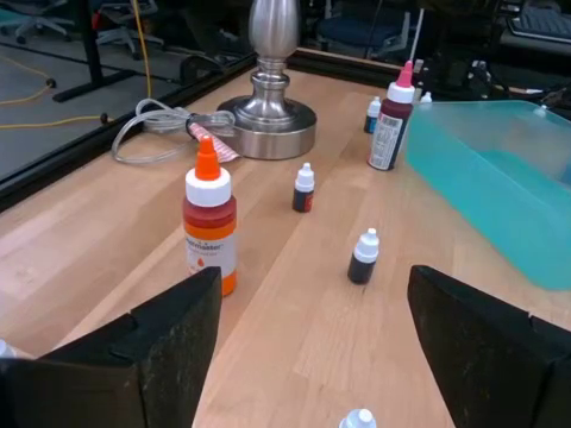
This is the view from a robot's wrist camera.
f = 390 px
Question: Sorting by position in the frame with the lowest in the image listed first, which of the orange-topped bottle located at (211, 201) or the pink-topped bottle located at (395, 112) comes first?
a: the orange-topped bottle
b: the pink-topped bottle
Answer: a

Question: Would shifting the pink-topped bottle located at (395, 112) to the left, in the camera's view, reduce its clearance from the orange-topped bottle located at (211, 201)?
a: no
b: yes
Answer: b

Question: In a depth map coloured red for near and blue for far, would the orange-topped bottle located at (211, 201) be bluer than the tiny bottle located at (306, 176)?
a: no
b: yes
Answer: a

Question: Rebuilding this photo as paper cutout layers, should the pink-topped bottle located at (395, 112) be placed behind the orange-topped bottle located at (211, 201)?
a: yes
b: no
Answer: a

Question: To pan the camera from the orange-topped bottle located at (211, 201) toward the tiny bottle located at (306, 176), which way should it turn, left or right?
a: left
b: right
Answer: b

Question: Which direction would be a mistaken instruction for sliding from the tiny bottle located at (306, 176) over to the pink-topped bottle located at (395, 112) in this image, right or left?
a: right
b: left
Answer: b

